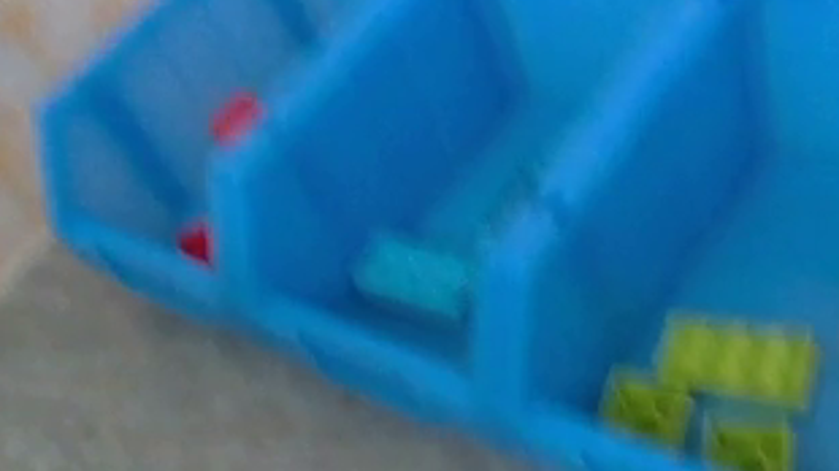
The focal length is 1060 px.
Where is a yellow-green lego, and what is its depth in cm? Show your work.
Pixel: (640, 407)
Opposite edges: (605, 393), (690, 422)
Size in the image = sqrt((690 - 605)^2 + (422 - 393)^2) = 90 px
Real size: about 3.8 cm
Depth = focal length * real size / size in the image = 1060 * 3.8 / 90 = 44.8 cm
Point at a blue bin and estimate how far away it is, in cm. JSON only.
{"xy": [802, 128], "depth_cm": 51.6}
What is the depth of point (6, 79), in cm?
69.9
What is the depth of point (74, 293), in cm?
62.8
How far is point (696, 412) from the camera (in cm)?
44.9
